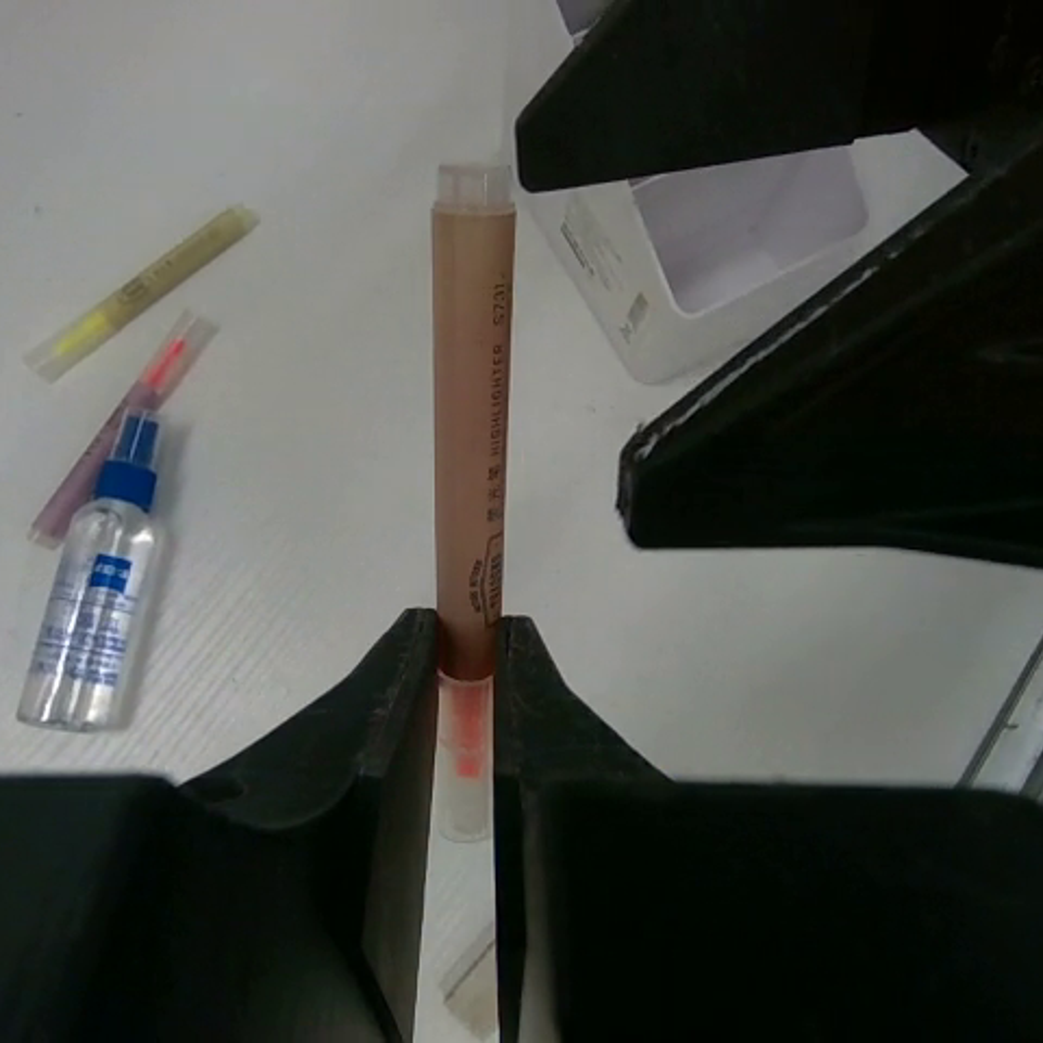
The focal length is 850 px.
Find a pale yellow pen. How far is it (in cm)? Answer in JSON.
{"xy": [146, 290], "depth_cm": 37.5}
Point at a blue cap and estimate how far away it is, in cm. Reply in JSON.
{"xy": [127, 481], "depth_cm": 33.9}
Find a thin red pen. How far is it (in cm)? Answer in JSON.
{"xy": [135, 403], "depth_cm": 36.1}
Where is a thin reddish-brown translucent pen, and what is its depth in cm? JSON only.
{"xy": [470, 392], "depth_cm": 12.1}
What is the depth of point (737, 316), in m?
0.344
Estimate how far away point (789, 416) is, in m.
0.079
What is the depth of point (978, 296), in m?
0.071
